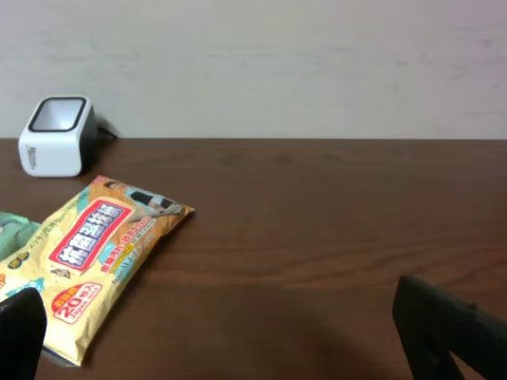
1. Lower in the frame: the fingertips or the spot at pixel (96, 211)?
the fingertips
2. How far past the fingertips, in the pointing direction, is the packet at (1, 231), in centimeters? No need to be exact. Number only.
21
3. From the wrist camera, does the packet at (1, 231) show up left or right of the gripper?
left
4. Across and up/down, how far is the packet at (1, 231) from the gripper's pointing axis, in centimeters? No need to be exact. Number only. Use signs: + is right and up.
[-20, -10]
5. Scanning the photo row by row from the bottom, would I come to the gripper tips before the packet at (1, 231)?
yes
